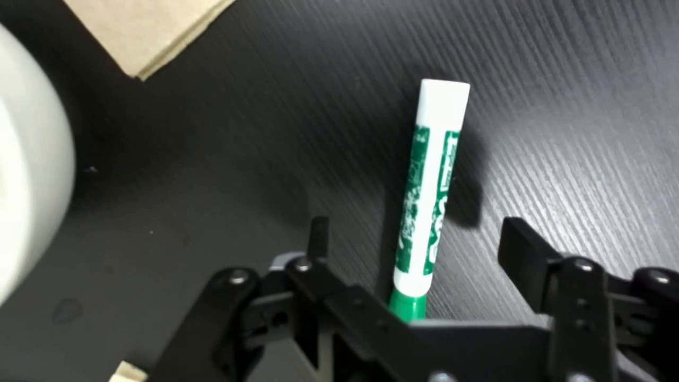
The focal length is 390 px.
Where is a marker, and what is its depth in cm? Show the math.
Location: (427, 181)
Opposite edges: (405, 196), (445, 204)
Size in the image = √((445 − 405)² + (204 − 196)²) = 41 px
True size ≈ 1.6 cm
Distance from the camera = focal length × true size ÷ size in the image = 390 × 1.6 ÷ 41 = 15.2 cm
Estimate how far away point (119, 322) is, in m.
0.191
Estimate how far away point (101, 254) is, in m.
0.180
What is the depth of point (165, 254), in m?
0.180
